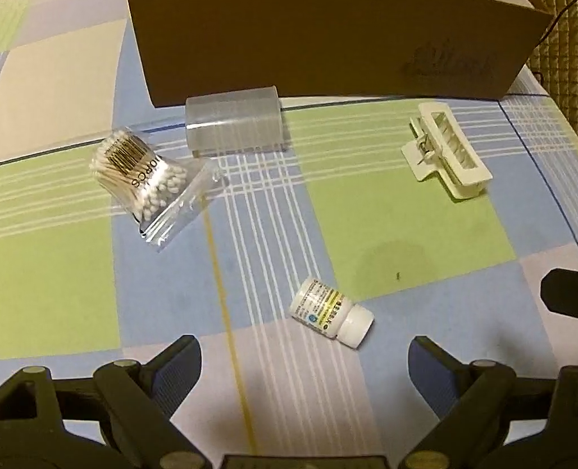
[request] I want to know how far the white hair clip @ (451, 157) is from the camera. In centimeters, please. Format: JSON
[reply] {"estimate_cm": 30.0}
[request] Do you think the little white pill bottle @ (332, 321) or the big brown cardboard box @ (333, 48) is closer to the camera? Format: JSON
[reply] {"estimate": "little white pill bottle"}
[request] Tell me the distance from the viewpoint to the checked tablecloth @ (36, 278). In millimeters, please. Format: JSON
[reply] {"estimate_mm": 260}
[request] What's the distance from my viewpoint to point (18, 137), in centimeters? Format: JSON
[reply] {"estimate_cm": 31.5}
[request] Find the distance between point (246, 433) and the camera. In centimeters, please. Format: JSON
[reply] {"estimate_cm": 22.7}
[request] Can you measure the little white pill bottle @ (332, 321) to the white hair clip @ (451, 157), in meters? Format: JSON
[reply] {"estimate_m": 0.160}
